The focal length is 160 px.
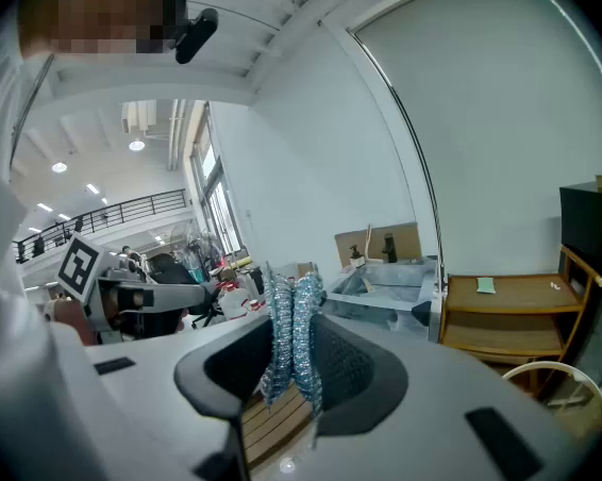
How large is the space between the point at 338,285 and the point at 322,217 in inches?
25.26

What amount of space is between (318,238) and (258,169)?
109.5 centimetres

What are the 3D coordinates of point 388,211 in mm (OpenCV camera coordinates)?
(555, -184, 936)

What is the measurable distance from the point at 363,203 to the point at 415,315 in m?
0.779

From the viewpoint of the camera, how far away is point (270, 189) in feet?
5.587

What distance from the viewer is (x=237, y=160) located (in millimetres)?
2040

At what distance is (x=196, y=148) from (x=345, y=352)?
6021 mm

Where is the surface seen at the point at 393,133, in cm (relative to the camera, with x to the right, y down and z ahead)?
(53.3, -61.2, 75.0)

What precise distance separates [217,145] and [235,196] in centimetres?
111.0

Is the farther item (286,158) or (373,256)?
(286,158)

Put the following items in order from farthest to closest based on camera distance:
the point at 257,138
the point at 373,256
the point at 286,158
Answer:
the point at 257,138 → the point at 286,158 → the point at 373,256

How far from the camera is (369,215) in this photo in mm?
1035

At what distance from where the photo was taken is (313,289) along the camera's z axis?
0.107 meters

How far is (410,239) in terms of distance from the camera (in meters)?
0.861

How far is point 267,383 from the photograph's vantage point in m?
0.091

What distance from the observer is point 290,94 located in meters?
1.131

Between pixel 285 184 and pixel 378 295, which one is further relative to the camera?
pixel 285 184

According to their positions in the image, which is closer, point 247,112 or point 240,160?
point 247,112

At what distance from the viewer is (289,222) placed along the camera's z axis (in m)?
1.622

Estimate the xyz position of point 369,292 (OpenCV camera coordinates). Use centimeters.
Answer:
(38.4, 28.8, 83.8)

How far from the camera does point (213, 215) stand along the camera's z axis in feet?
13.681

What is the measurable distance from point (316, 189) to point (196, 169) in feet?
16.756

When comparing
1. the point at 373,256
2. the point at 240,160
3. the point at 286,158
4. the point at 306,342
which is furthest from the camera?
the point at 240,160
